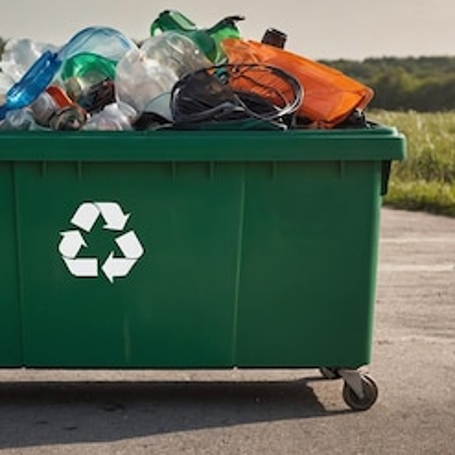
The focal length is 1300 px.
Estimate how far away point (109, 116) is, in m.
4.562
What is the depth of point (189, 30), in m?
4.930
